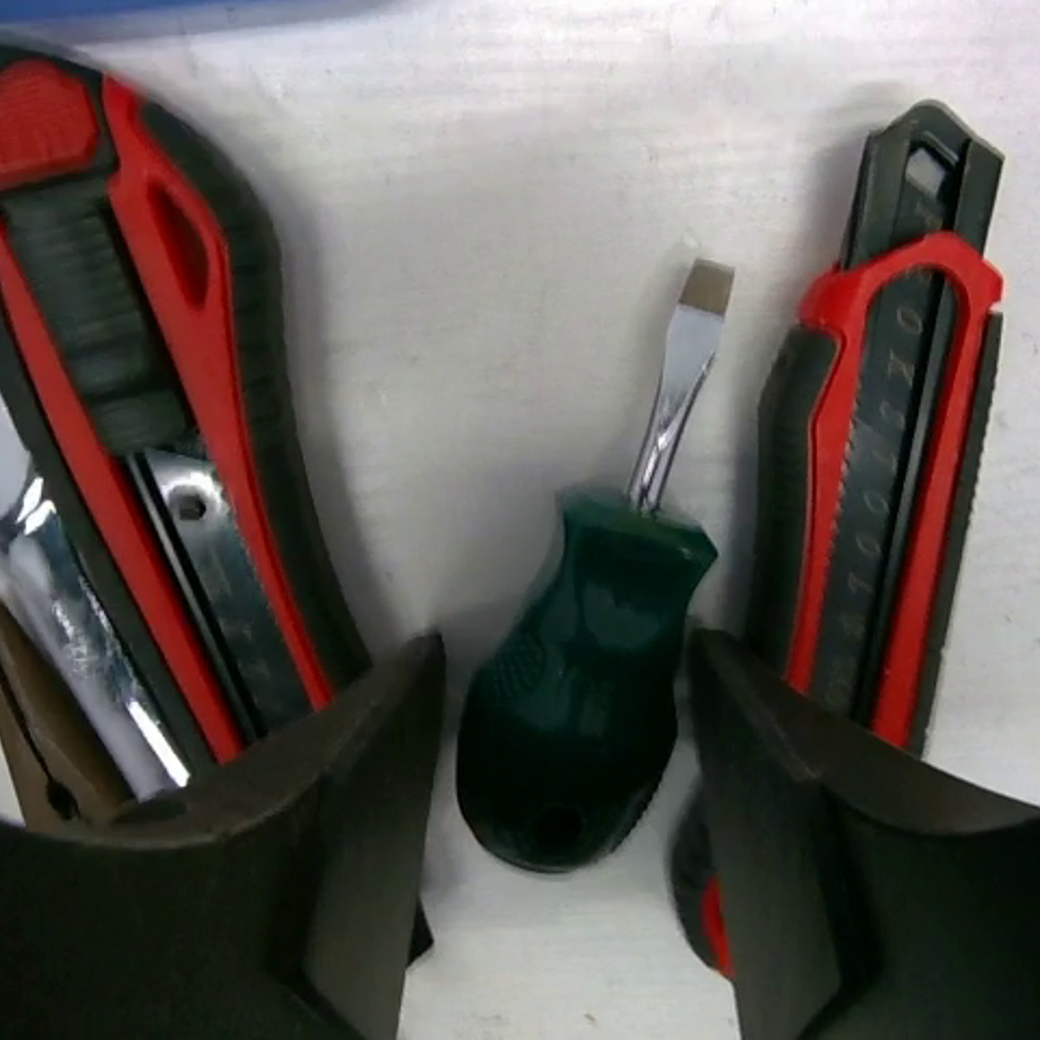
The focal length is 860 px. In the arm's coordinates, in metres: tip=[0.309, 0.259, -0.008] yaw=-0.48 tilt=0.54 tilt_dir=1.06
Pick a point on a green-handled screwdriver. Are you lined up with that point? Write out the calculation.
Green-handled screwdriver: pixel (566, 737)
Where the gripper would land: (562, 659)
Gap right in the image ≈ 0.001 m
Gap up in the image ≈ -0.004 m
Image right, in the arm's axes = (cos(yaw), sin(yaw)) = (cos(-0.48), sin(-0.48)) = (0.887, -0.462)
Image up, in the arm's axes = (-sin(yaw), cos(yaw)) = (0.462, 0.887)
Move = gap right × image right + gap up × image up = 0.001 × (0.887, -0.462) + (-0.004) × (0.462, 0.887) = (-0.001, -0.004) m
Goal = tip + move = (0.309, 0.259) + (-0.001, -0.004) = (0.308, 0.255) m
Distance to move = √((-0.001)² + (-0.004)²) = 0.004 m
Lined up (within 0.02 m)? 0.004 < 0.02, so yes
